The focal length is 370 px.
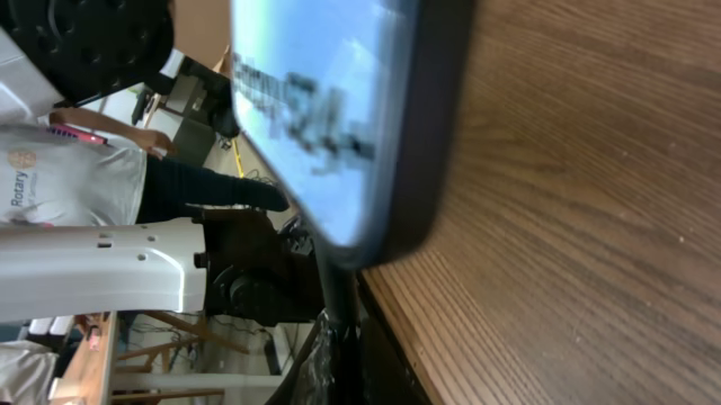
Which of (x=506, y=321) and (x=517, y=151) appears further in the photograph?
(x=517, y=151)

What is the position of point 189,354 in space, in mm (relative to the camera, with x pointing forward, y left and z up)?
(3069, 1418, -1306)

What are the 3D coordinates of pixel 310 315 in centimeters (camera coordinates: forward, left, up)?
(32.4, 4.2, -10.2)

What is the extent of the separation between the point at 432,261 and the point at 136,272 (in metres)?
0.239

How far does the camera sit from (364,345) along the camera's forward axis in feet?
0.247

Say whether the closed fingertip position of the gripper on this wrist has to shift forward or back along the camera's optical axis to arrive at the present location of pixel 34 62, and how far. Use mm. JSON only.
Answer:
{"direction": "forward", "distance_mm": 60}

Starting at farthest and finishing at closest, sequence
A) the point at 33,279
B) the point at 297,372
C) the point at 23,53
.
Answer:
the point at 33,279 → the point at 23,53 → the point at 297,372

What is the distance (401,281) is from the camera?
0.357 m

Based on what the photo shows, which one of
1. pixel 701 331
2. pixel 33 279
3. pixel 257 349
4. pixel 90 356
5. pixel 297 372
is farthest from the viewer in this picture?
pixel 257 349

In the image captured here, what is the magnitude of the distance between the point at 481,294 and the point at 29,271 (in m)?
0.316

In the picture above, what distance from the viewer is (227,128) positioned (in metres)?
3.585

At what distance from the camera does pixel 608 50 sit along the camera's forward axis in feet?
0.883

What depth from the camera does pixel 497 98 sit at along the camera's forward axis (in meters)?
0.334

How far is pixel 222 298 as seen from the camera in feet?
0.925

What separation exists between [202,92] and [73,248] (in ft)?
12.251

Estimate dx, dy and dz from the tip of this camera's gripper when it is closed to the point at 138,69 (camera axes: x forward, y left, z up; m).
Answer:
(0.074, 0.102, 0.096)

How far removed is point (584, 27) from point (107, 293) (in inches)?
16.15

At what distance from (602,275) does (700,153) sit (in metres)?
0.089

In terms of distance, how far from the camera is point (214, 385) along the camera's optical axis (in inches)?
67.56

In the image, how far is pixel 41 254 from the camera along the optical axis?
0.239 m

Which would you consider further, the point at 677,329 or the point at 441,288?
the point at 441,288

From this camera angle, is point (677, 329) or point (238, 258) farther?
point (238, 258)

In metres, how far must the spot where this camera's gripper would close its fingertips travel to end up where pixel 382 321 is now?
0.279

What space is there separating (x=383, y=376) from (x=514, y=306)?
237 millimetres

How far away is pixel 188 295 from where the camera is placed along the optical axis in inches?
10.61

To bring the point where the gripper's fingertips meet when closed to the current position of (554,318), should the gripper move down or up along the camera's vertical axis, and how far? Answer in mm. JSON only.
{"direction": "down", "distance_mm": 45}

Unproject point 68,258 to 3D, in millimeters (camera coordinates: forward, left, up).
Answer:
(244, 195, -39)
